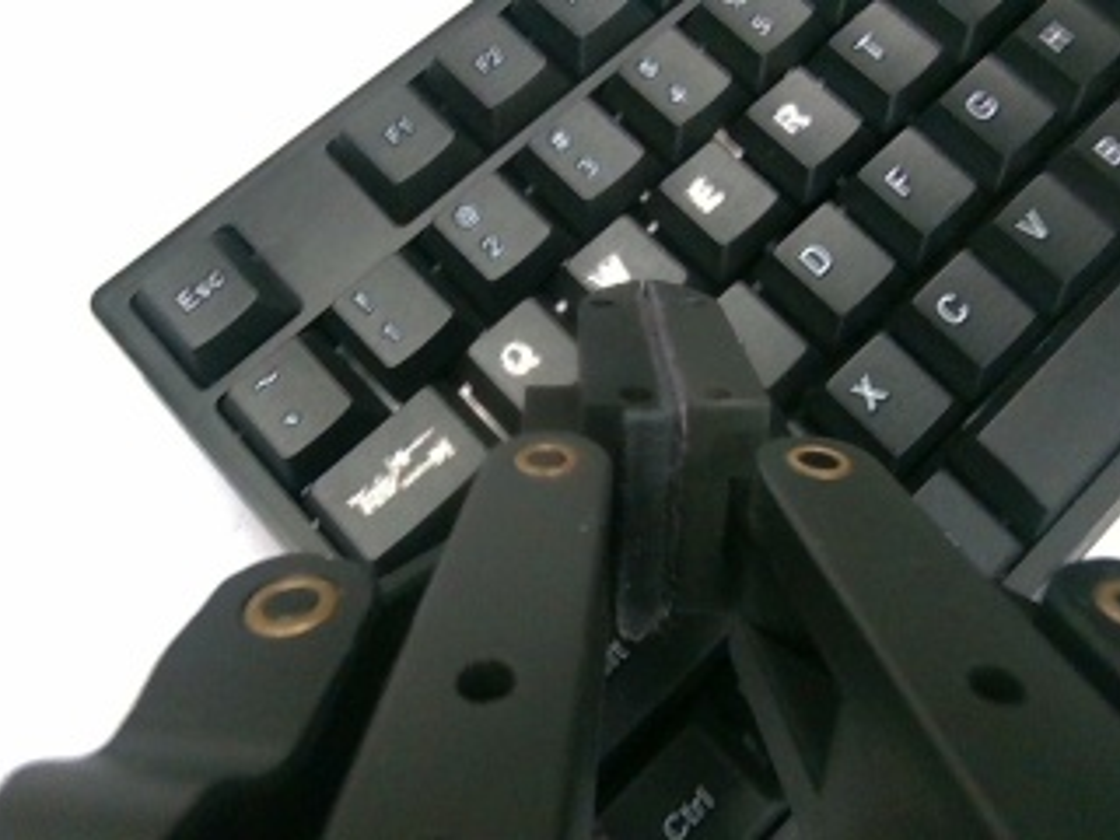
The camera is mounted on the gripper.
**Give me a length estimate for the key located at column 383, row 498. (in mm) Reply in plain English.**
The longest side of the key located at column 383, row 498 is approximately 22 millimeters.

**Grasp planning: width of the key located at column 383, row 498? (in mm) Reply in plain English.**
The span of the key located at column 383, row 498 from edge to edge is 15 millimeters.

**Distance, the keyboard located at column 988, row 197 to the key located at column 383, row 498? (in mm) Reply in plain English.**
The real-world distance between the keyboard located at column 988, row 197 and the key located at column 383, row 498 is approximately 101 millimeters.

